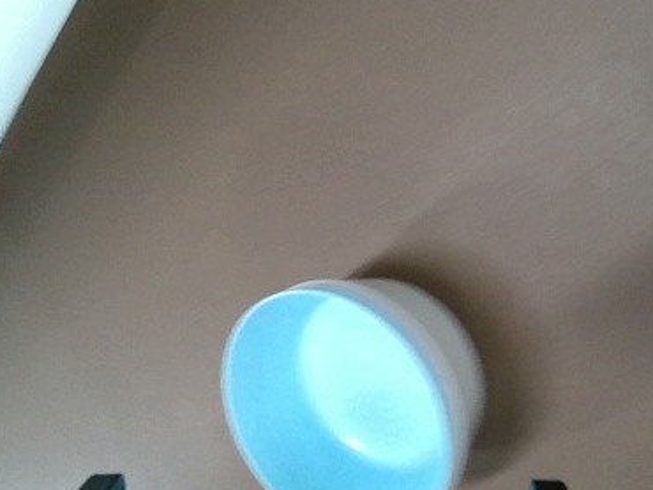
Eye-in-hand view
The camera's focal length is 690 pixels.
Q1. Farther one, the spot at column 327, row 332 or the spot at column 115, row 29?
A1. The spot at column 115, row 29

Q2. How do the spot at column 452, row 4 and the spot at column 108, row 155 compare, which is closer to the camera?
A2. The spot at column 452, row 4

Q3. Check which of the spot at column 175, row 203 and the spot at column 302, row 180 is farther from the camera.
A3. The spot at column 175, row 203

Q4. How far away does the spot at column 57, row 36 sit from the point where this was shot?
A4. Approx. 45 centimeters

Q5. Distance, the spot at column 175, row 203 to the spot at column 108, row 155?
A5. Approx. 6 centimeters

